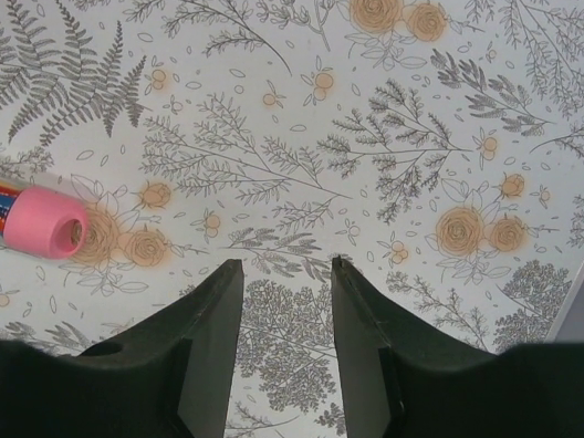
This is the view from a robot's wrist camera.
From where this photo was taken, how far away is the spot at pixel <263, 124>? Round it. 31 cm.
From where this photo was taken, how far away is the spot at pixel <103, 352>? Round it. 7 cm.
From where this photo was taken, how far away is the spot at pixel <486, 49>? Round it. 32 cm.
